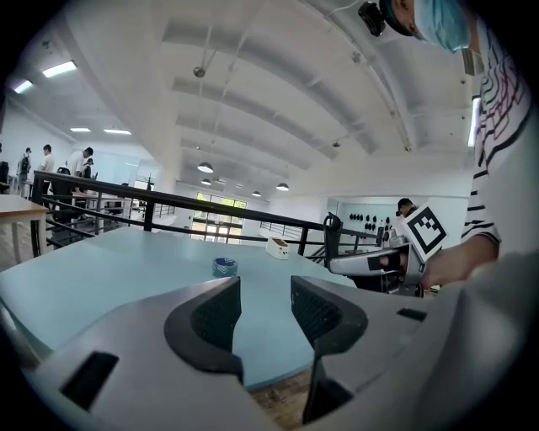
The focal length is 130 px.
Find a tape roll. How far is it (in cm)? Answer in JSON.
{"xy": [224, 267], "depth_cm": 38.5}
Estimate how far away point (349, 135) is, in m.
2.831
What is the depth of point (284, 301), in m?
0.334
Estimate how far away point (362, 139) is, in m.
2.929
